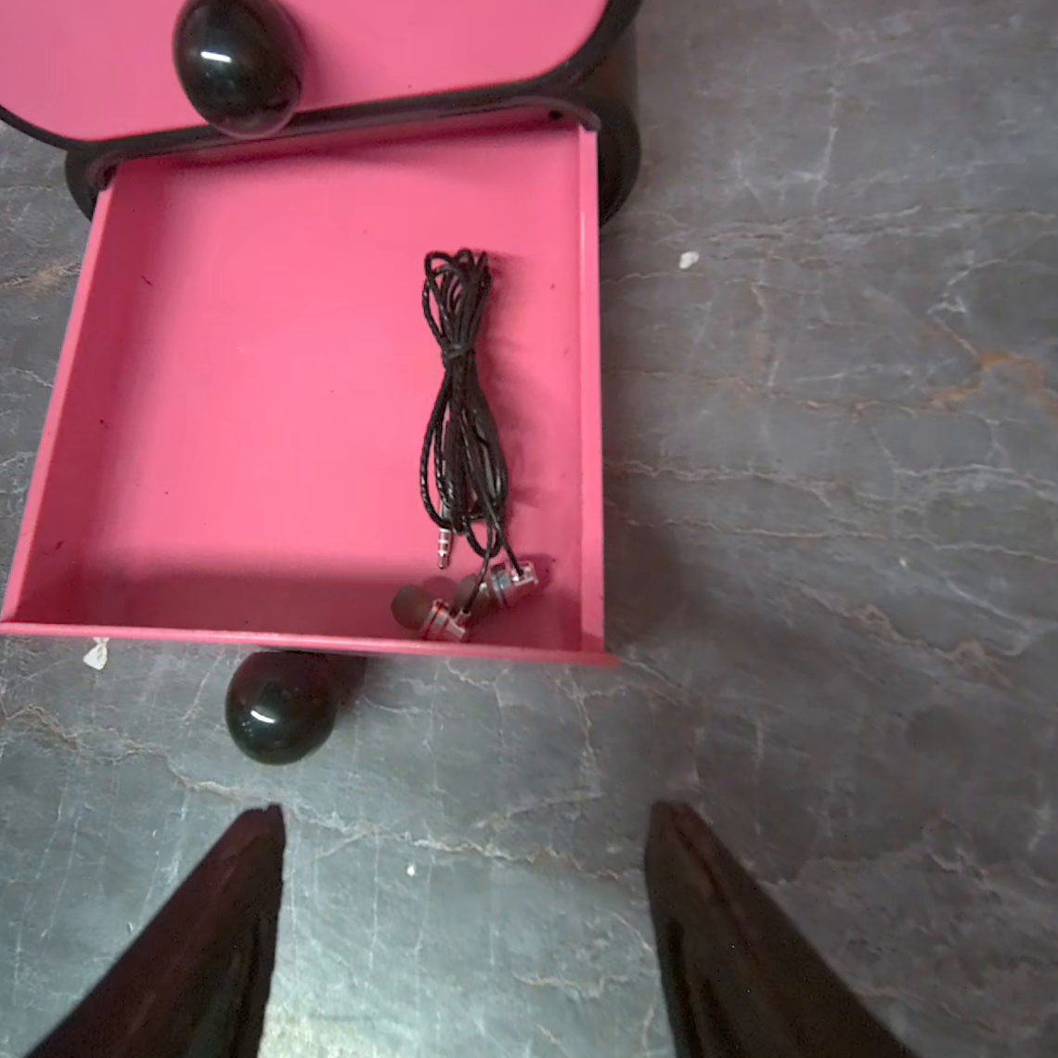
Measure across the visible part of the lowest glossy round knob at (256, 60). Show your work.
Physical size ≈ 3.0 cm
Endpoints: (174, 60), (303, 60)
Apparent size = 303 − 174 = 129 px
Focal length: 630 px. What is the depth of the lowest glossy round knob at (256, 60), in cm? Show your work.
Distance from the camera = focal length × physical size / apparent size = 630 × 3.0 / 129 = 14.7 cm
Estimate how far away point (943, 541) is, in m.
0.174
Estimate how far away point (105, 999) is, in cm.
6.1
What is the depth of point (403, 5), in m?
0.152
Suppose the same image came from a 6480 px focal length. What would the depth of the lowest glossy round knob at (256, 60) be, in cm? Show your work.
Distance from the camera = focal length × physical size / apparent size = 6480 × 3.0 / 129 = 150.7 cm
